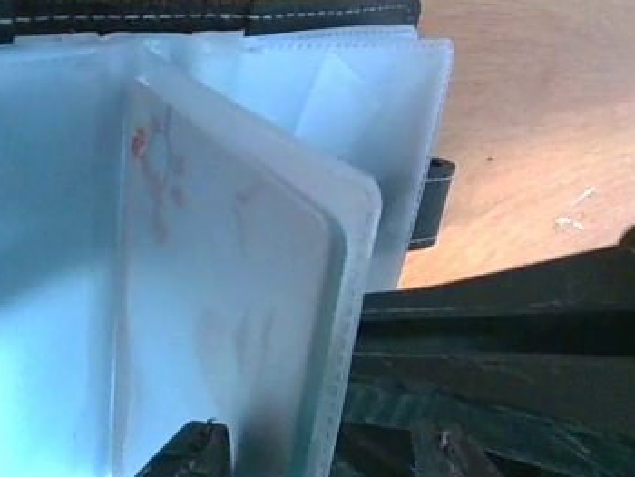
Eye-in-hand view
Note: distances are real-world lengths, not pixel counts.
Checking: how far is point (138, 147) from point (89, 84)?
I'd say 1.2 cm.
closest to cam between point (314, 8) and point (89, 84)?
Point (89, 84) is nearer.
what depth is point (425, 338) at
Estimated at 13.5 cm.
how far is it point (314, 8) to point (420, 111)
Looks like 4.2 cm.
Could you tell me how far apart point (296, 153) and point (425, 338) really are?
~6.4 cm
